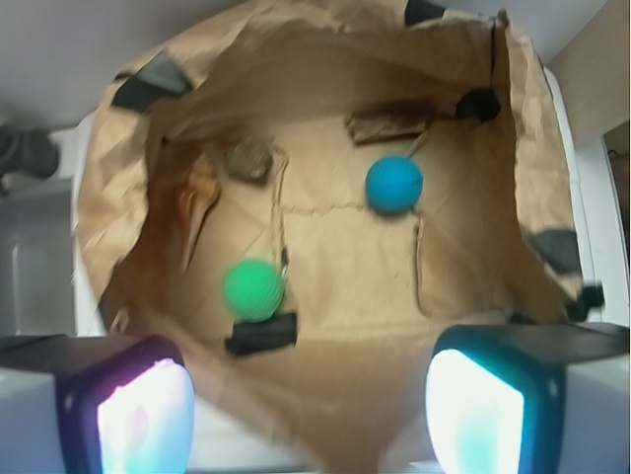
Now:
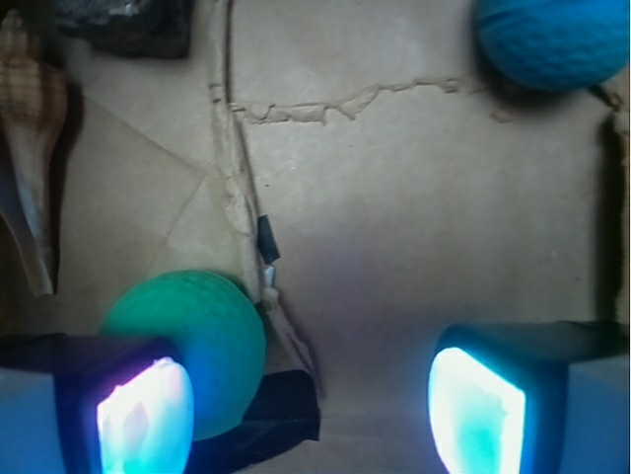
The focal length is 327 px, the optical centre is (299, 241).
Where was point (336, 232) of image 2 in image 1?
[312, 256]
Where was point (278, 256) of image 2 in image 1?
[288, 263]
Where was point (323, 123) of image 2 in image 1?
[311, 217]
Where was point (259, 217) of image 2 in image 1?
[284, 247]
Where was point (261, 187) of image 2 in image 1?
[286, 236]
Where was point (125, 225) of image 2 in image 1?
[228, 244]
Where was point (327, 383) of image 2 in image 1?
[302, 320]
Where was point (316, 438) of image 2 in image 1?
[295, 345]
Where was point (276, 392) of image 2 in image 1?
[280, 321]
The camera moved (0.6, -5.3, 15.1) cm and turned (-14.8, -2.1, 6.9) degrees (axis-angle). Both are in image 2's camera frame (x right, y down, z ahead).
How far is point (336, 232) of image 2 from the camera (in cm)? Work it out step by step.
In image 1: (312, 256)
Lens distortion: small
Without the rotation = (312, 256) rotated by (14.8, 2.1, -6.9) degrees = (321, 168)
Parallax in y = 168 - 232 = -64 px
Pixels from centre = 168 - 241 = -73 px
Depth = (focal length * move down - pixels from centre * move ahead) / parallax = (327 * (-5.3) - (-73) * 15.1) / (-64) = (-1733.1 - (-1102.3)) / (-64) = -630.8 / (-64) = 9.9 cm
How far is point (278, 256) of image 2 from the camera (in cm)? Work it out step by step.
In image 1: (288, 263)
Lens distortion: small
Without the rotation = (288, 263) rotated by (14.8, 2.1, -6.9) degrees = (298, 178)
Parallax in y = 178 - 256 = -78 px
Pixels from centre = 178 - 241 = -63 px
Depth = (focal length * move down - pixels from centre * move ahead) / parallax = (327 * (-5.3) - (-63) * 15.1) / (-78) = (-1733.1 - (-951.3)) / (-78) = -781.8 / (-78) = 10.0 cm
